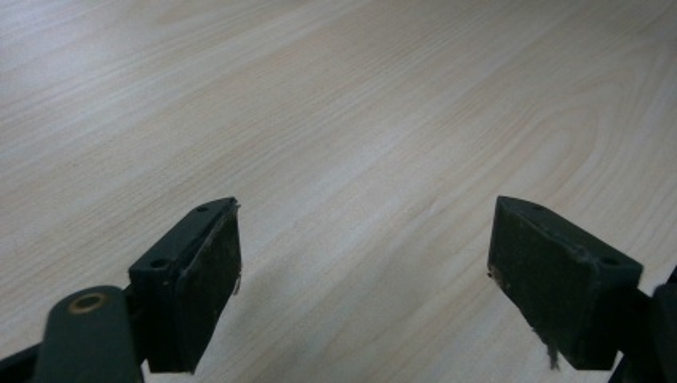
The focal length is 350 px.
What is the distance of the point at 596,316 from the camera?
0.063m

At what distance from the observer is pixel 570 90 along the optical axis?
0.181 m

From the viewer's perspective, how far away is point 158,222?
12.8 cm

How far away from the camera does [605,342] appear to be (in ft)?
0.213

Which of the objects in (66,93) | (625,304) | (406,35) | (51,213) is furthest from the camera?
(406,35)

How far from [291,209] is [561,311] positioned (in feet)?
0.304

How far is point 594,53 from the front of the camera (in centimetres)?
19.8

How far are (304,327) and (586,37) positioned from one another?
22.8 centimetres

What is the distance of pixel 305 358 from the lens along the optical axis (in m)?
0.111

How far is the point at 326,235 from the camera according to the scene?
0.131 metres

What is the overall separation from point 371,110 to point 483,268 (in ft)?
0.276

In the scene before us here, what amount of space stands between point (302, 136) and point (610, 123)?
0.153m

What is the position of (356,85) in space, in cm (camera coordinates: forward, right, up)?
(17.0, 0.9, 5.2)

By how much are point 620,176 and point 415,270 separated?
0.359 feet

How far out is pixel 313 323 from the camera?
4.56 inches

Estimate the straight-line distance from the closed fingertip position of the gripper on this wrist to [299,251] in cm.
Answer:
3.1

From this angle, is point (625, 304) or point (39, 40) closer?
point (625, 304)

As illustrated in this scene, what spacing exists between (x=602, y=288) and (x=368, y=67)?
14.4 centimetres

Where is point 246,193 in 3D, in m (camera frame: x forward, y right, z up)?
(0.137, -0.036, -0.001)

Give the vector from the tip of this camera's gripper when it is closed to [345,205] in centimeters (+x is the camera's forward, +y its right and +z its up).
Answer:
(2.5, -0.7, 0.2)

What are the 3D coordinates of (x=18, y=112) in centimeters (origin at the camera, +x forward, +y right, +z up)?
(14.7, -13.7, 3.4)

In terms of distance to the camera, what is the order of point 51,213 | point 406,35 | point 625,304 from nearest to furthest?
1. point 625,304
2. point 51,213
3. point 406,35

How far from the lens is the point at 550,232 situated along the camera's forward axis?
74 millimetres

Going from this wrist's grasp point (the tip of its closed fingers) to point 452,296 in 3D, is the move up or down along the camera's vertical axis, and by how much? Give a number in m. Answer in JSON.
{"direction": "down", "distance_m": 0.030}

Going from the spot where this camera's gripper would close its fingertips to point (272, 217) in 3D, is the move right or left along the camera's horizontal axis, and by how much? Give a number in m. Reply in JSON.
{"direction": "left", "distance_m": 0.035}

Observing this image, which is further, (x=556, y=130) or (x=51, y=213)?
(x=556, y=130)

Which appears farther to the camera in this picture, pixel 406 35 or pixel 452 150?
pixel 406 35
